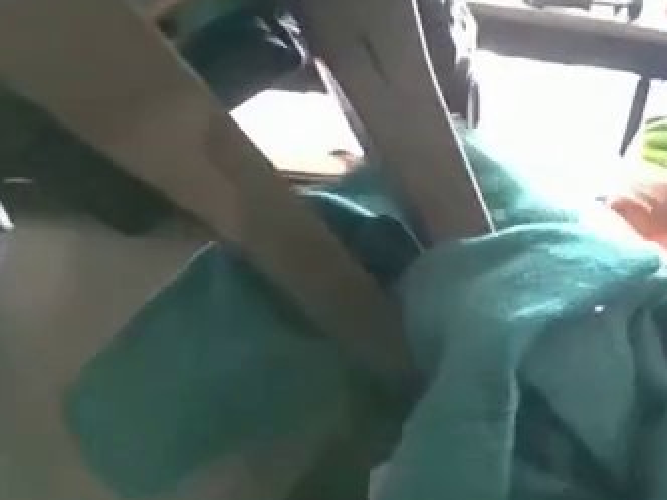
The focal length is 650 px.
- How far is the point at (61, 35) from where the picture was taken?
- around 9.9cm
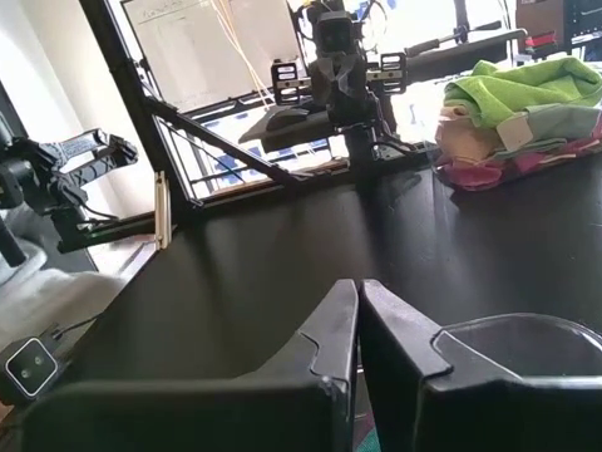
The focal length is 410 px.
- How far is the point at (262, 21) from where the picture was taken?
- around 310.2cm
